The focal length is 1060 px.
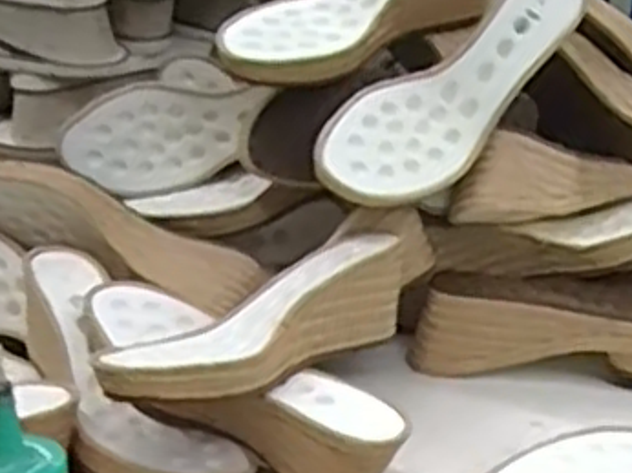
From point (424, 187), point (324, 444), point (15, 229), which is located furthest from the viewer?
point (15, 229)

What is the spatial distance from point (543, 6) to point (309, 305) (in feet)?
0.899

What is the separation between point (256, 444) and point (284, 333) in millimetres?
68

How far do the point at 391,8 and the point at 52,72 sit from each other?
0.282 meters

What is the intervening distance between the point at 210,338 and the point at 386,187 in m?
0.152

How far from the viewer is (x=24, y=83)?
34.15 inches

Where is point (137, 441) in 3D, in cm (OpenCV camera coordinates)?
(-10.6, 12.2, 63.6)

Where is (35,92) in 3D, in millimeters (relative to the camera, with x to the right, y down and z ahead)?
(-218, -112, 852)

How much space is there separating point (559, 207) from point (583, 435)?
0.196 m

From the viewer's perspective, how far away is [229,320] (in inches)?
26.33

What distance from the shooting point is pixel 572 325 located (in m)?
0.718

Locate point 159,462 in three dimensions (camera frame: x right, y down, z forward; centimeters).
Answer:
(-9.2, 13.3, 62.5)

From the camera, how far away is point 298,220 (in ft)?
2.717

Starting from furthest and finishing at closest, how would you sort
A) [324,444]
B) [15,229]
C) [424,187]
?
[15,229] > [424,187] > [324,444]

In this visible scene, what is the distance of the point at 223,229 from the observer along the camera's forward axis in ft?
2.598

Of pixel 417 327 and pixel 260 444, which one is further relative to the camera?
pixel 417 327

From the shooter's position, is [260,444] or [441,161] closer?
[260,444]

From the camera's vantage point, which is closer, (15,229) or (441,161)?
(441,161)

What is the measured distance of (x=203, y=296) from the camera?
29.77 inches

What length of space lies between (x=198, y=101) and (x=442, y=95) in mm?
201

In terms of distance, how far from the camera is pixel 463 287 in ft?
2.499

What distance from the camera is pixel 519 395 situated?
73.7 centimetres

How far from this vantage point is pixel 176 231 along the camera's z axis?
2.595ft
